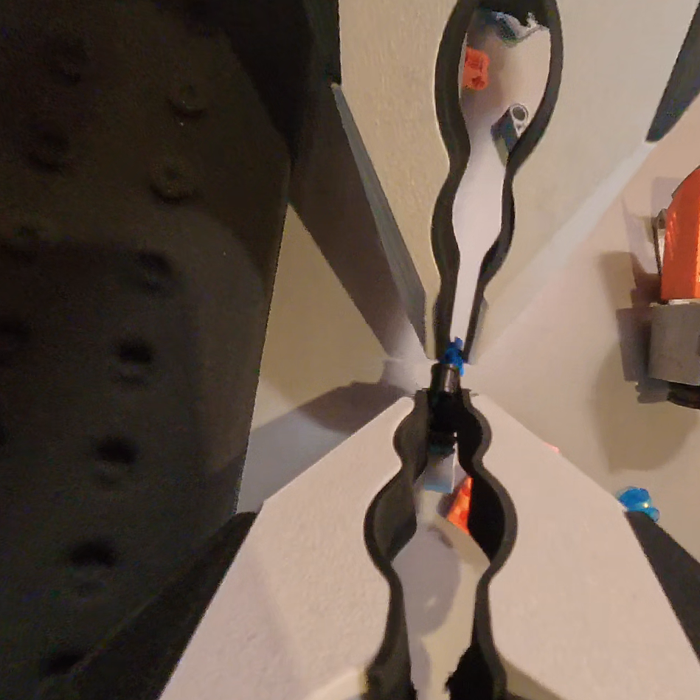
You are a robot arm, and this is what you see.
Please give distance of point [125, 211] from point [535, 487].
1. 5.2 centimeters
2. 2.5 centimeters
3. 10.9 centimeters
3
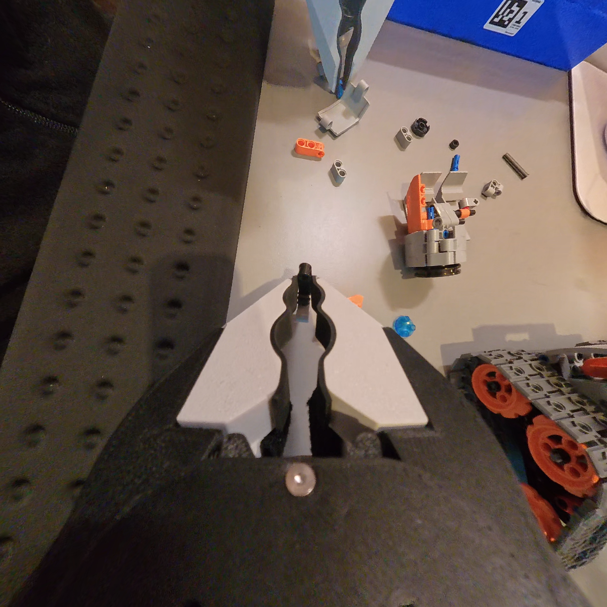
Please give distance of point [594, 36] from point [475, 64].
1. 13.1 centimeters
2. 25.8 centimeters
1
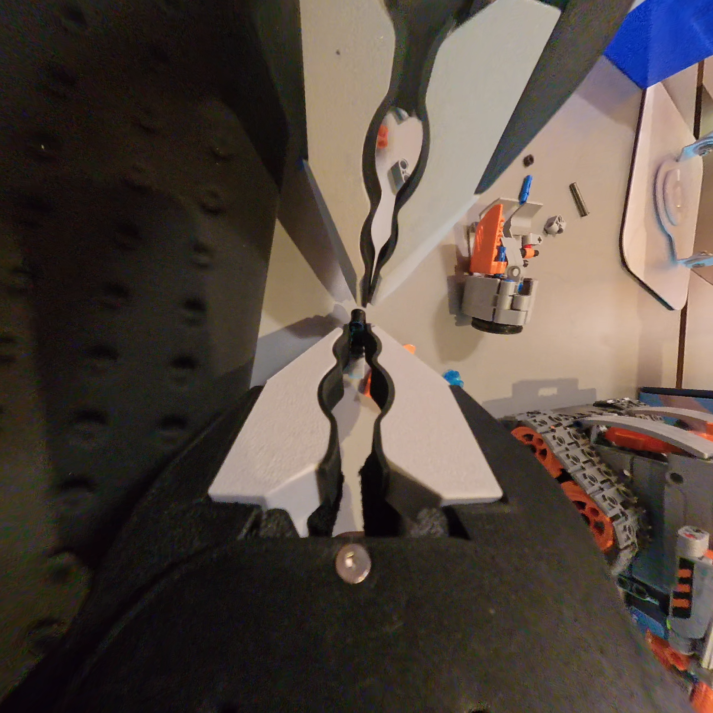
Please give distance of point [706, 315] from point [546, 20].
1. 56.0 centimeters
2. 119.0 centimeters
1
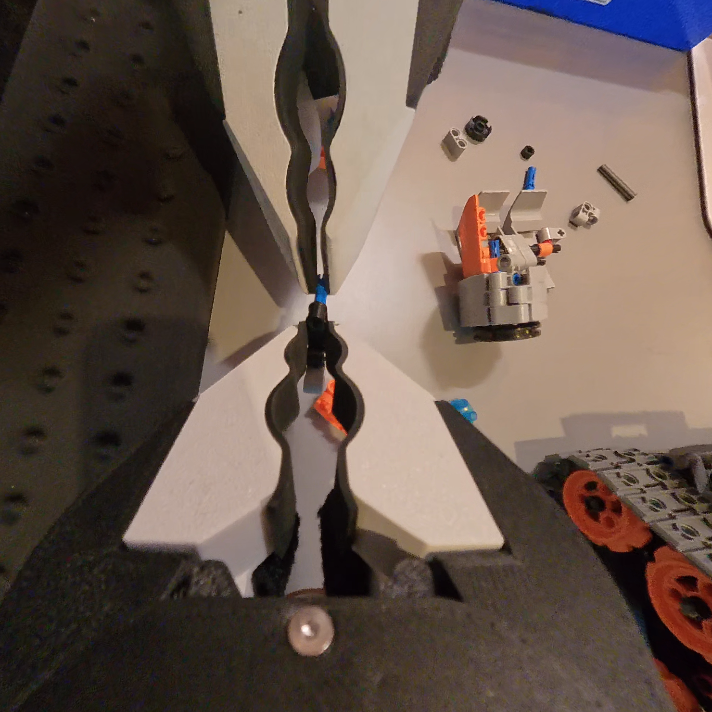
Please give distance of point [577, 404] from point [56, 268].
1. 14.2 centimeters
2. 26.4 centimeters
2
